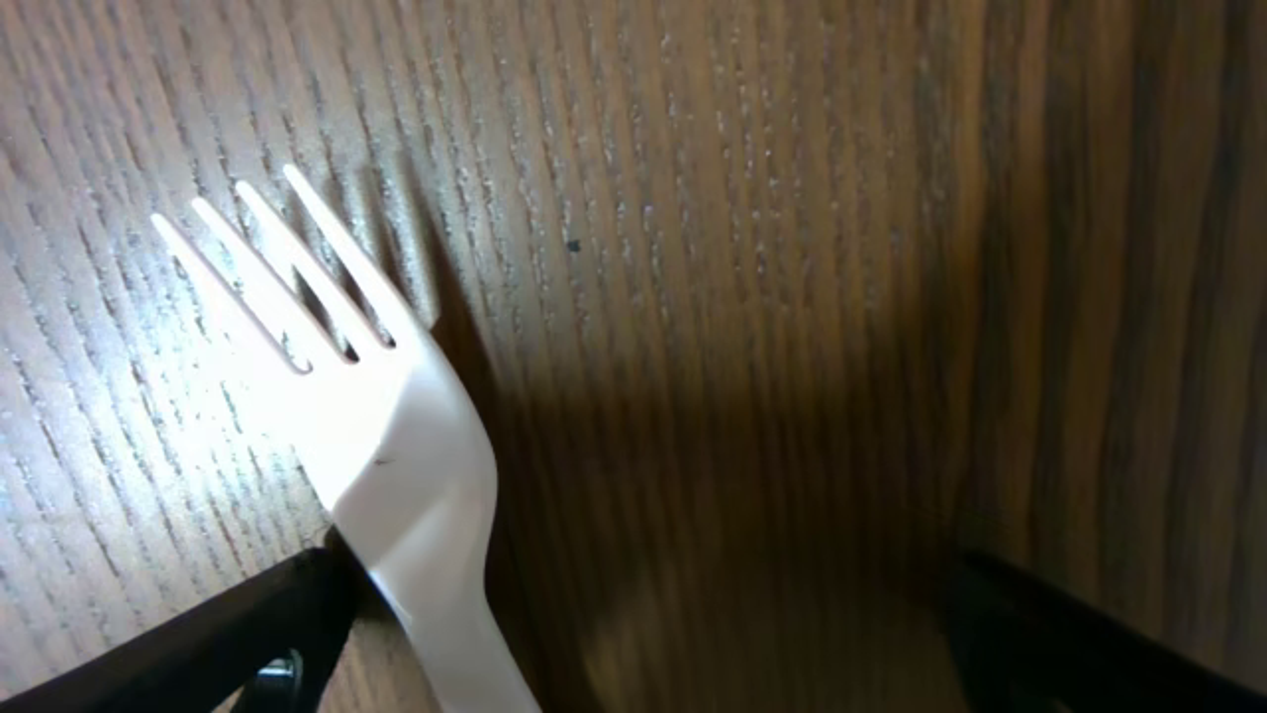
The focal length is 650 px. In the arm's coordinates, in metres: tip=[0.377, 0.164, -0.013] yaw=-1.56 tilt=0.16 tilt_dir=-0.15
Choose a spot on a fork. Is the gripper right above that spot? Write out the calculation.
Fork: at (377, 414)
Going straight down, the gripper lands at: (632, 578)
Error right in the picture ≈ -0.035 m
Error up in the picture ≈ 0.027 m
Picture right, in the arm's axes = (cos(yaw), sin(yaw)) = (cos(-1.56), sin(-1.56)) = (0.011, -1.000)
Picture up, in the arm's axes = (-sin(yaw), cos(yaw)) = (1.000, 0.011)
Move = error right × picture right + error up × picture up = -0.035 × (0.011, -1.000) + 0.027 × (1.000, 0.011) = (0.027, 0.035) m
Target = tip + move = (0.377, 0.164) + (0.027, 0.035) = (0.404, 0.199) m
Distance to move = √(0.027² + 0.035²) = 0.044 m
Lined up (within 0.02 m)? 0.044 ≥ 0.02, so no
